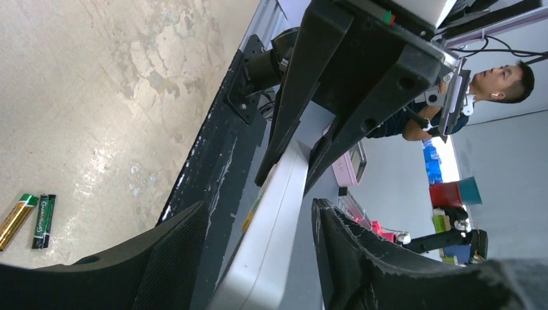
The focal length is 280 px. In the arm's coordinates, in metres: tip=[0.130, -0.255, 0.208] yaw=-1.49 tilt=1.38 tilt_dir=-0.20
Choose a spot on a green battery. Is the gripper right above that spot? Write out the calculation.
Green battery: pixel (42, 229)
Going straight down, the gripper lands at: (263, 202)
Offset right in the image ≈ -0.035 m
Offset up in the image ≈ -0.005 m
Image right, in the arm's axes = (cos(yaw), sin(yaw)) = (cos(-1.49), sin(-1.49)) = (0.081, -0.997)
Image up, in the arm's axes = (-sin(yaw), cos(yaw)) = (0.997, 0.081)
Move = offset right × image right + offset up × image up = -0.035 × (0.081, -0.997) + (-0.005) × (0.997, 0.081) = (-0.008, 0.034) m
Target = tip + move = (0.130, -0.255) + (-0.008, 0.034) = (0.122, -0.221) m
Length of the move = √((-0.008)² + 0.034²) = 0.035 m
Lined up (within 0.02 m)? 0.035 ≥ 0.02, so no
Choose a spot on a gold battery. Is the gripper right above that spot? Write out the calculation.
Gold battery: pixel (27, 203)
Going straight down, the gripper lands at: (263, 202)
Offset right in the image ≈ -0.050 m
Offset up in the image ≈ 0.013 m
Image right, in the arm's axes = (cos(yaw), sin(yaw)) = (cos(-1.49), sin(-1.49)) = (0.081, -0.997)
Image up, in the arm's axes = (-sin(yaw), cos(yaw)) = (0.997, 0.081)
Move = offset right × image right + offset up × image up = -0.050 × (0.081, -0.997) + 0.013 × (0.997, 0.081) = (0.009, 0.051) m
Target = tip + move = (0.130, -0.255) + (0.009, 0.051) = (0.139, -0.204) m
Length of the move = √(0.009² + 0.051²) = 0.052 m
Lined up (within 0.02 m)? 0.052 ≥ 0.02, so no
